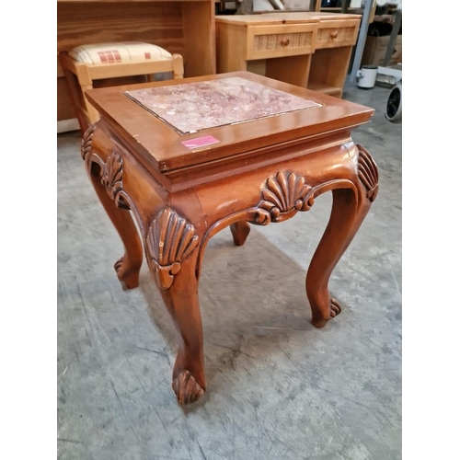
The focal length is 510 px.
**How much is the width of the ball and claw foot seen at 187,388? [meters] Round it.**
About 0.06 m, judging by the image.

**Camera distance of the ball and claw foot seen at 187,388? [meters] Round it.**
Approximately 0.90 m.

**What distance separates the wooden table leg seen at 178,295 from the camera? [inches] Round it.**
Its depth is about 30 in.

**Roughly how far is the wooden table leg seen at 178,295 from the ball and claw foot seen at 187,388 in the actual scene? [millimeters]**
Around 221 mm.

